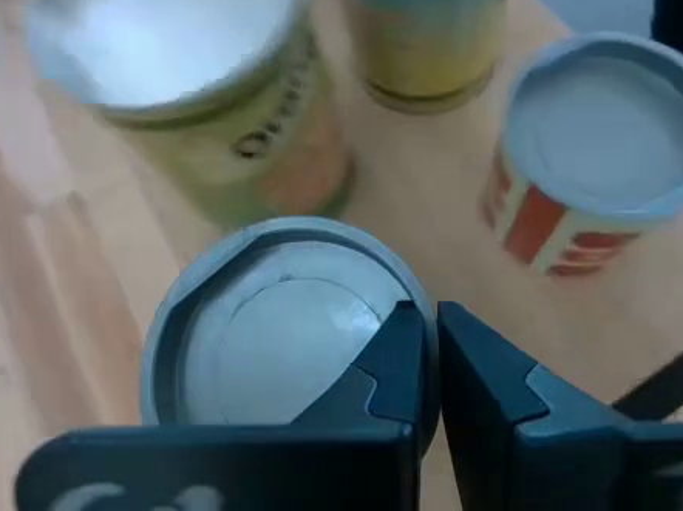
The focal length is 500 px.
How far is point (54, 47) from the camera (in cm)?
11.6
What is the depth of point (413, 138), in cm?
21.1
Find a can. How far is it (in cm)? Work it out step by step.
Location: (612, 156)
Edge pixels: (534, 59), (650, 227)
Size in pixels = sqrt((650 - 534)^2 + (227 - 59)^2) = 204 px
Actual size ≈ 6.0 cm
Depth = focal length * actual size / size in pixels = 500 * 6.0 / 204 = 14.7 cm
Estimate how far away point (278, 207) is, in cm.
16.8
